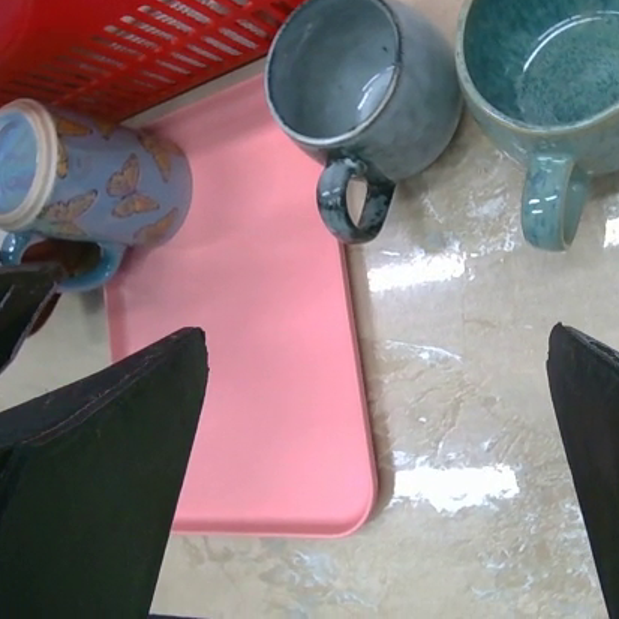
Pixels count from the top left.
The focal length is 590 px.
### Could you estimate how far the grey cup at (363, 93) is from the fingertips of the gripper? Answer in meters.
0.246m

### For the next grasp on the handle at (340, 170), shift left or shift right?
Left

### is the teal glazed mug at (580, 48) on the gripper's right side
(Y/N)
Y

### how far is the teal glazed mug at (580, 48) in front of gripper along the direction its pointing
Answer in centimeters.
20.3cm

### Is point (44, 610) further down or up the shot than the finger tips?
Down

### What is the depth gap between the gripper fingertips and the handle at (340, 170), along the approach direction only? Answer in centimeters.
14.5cm

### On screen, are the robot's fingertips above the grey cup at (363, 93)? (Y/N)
N

